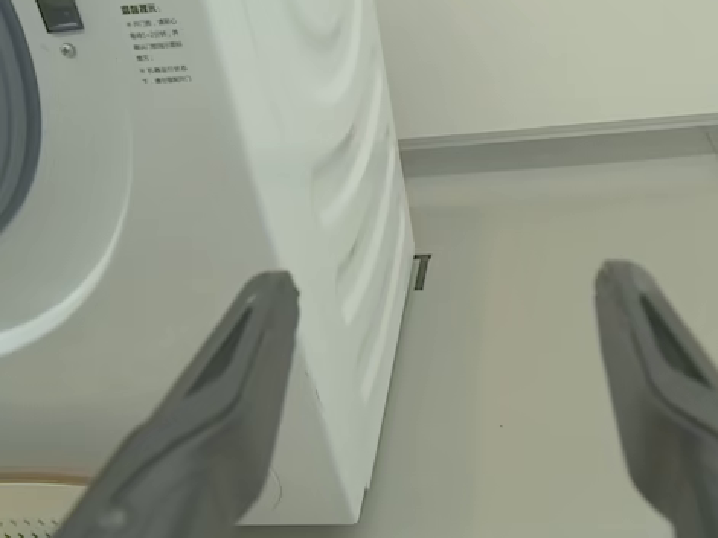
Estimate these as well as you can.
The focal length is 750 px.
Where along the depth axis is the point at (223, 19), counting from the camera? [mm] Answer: 427 mm
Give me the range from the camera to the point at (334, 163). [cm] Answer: 63.0 cm
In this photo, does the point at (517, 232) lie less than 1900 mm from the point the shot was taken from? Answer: Yes
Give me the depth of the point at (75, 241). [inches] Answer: 21.4 in
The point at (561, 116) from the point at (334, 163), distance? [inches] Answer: 22.6 in
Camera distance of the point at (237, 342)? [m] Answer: 0.102 m
